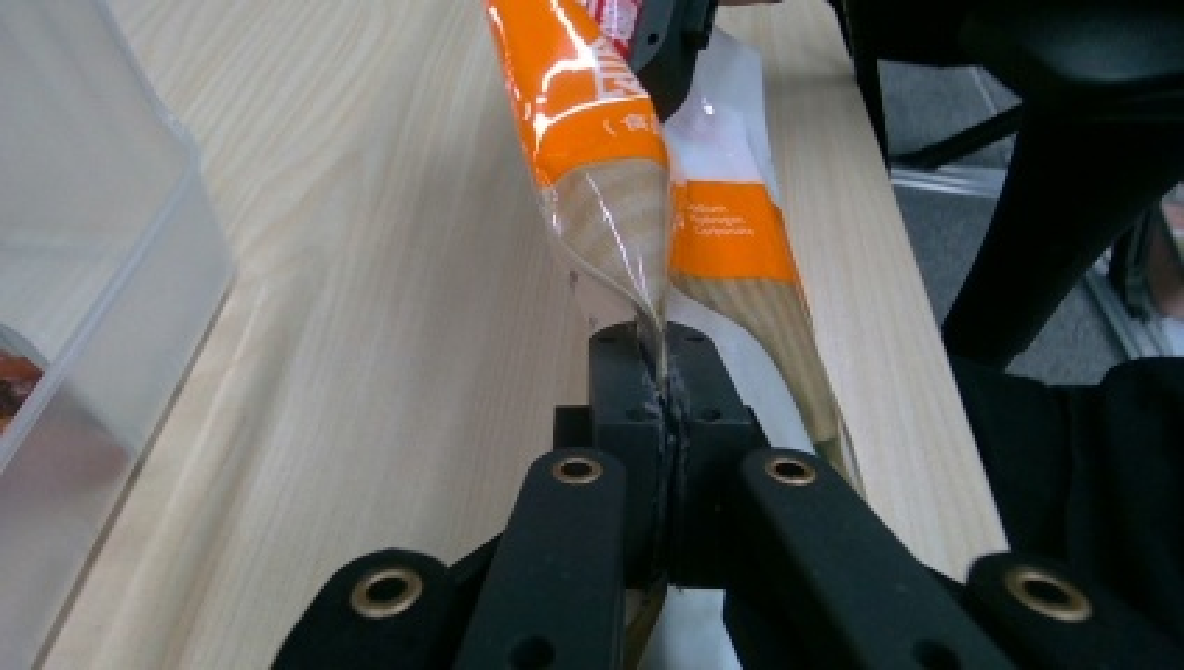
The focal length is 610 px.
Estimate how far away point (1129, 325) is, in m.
1.086
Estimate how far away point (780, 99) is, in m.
0.311
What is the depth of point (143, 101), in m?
0.171
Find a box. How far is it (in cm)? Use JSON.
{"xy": [132, 286], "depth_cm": 15.0}
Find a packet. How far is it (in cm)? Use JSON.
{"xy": [590, 129], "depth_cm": 11.5}
